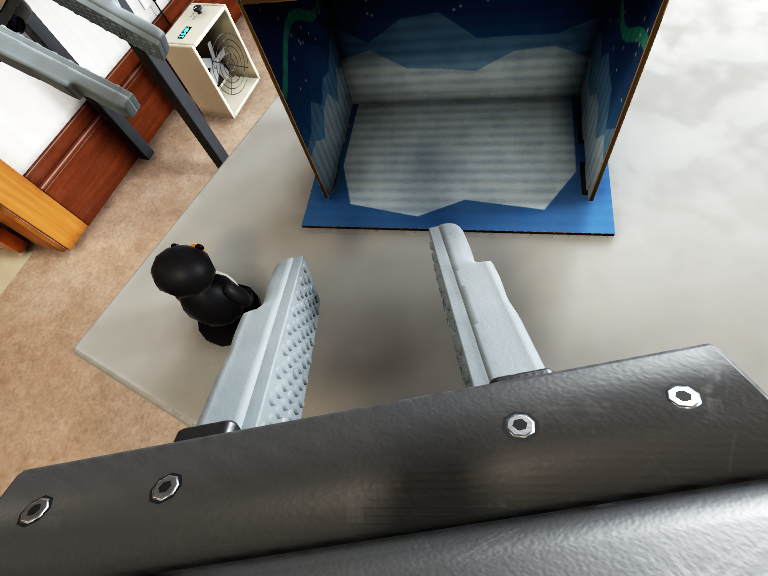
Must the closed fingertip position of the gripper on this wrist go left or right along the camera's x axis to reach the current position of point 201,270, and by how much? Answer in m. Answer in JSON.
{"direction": "left", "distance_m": 0.083}

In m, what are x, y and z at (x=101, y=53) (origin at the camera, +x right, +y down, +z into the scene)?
(-0.901, -0.748, 1.398)

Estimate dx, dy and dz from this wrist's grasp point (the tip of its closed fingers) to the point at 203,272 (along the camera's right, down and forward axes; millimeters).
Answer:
(-82, 0, 57)

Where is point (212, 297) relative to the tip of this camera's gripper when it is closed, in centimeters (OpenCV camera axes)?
(-8.4, 1.2, 7.2)

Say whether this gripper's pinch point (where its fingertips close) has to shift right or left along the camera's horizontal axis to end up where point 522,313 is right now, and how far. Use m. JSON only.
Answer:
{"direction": "right", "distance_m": 0.077}

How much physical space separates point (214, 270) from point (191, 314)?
0.105 feet

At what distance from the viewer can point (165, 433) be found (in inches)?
42.66

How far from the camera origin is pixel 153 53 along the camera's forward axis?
0.870ft

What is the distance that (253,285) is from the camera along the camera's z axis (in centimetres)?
26.8

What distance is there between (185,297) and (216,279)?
0.019 meters

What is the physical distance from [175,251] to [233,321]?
5.5 centimetres

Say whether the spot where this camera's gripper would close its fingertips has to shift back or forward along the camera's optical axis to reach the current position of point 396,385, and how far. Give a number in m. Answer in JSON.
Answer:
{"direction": "forward", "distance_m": 0.072}

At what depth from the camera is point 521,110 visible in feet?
0.962

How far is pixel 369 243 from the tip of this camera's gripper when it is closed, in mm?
117

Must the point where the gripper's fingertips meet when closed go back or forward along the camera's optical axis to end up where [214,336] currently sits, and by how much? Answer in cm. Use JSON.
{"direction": "forward", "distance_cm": 9.9}

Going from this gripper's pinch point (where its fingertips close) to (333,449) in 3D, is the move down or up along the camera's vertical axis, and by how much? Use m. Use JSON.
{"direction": "down", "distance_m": 0.030}

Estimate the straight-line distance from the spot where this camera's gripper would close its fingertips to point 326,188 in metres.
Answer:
0.143

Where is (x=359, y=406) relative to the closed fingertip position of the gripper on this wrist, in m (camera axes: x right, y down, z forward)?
(-0.008, 0.068, 0.070)

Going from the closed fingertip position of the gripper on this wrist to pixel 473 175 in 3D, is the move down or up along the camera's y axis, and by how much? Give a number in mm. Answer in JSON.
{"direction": "up", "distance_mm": 63}

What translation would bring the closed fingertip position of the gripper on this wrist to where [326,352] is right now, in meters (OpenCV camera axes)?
(-0.027, 0.043, 0.087)
